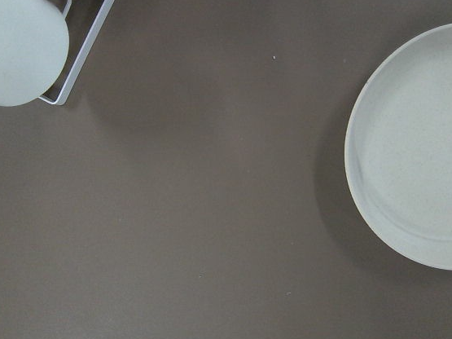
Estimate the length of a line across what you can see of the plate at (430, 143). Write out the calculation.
Physical size ≈ 19.1 cm
Edge pixels: (414, 37), (414, 261)
Size in pixels = 261 - 37 = 224 px
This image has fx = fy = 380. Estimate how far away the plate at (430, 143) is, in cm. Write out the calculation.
Depth = focal length * physical size / size in pixels = 380 * 19.1 / 224 = 32.4 cm
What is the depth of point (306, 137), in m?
0.34
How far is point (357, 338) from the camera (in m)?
0.35
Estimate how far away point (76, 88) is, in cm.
33.9
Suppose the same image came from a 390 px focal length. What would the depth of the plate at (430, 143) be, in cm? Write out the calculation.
Depth = focal length * physical size / size in pixels = 390 * 19.1 / 224 = 33.3 cm
